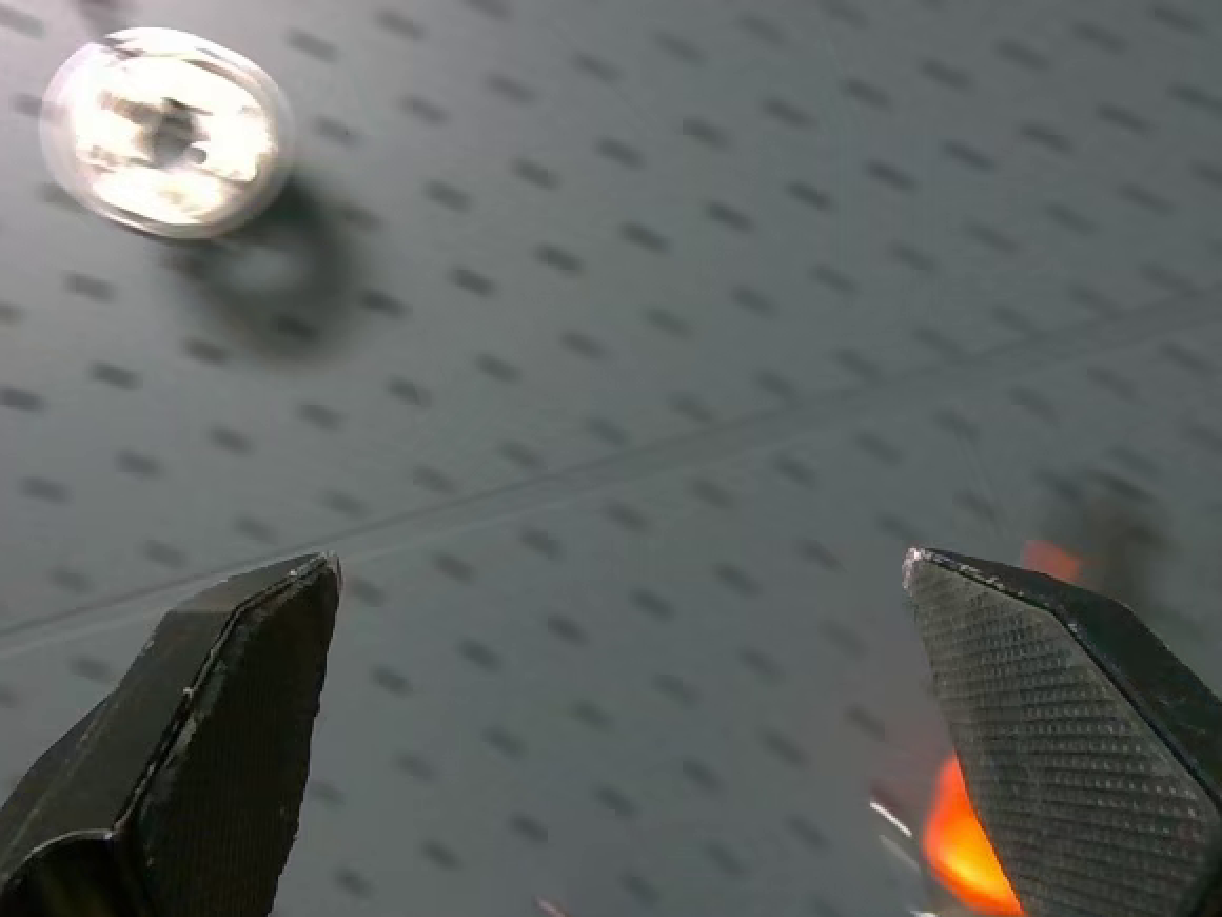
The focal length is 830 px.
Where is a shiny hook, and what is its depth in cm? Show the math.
Location: (167, 129)
Edges: (49, 85), (285, 182)
Span in the image = √((285 − 49)² + (182 − 85)²) = 255 px
Physical span ≈ 6.6 cm
Depth = focal length × physical span ÷ span in the image = 830 × 6.6 ÷ 255 = 21.5 cm
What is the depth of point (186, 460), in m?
0.222
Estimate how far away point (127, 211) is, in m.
0.218
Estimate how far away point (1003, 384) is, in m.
0.239
